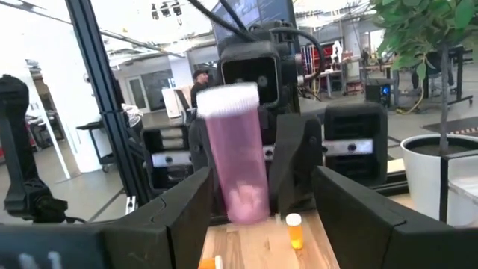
the white cap at <226, 100> vertical offset from gripper line, tool frame:
up by 4 centimetres
the white cap at <226, 100> left-right relation to gripper:
left
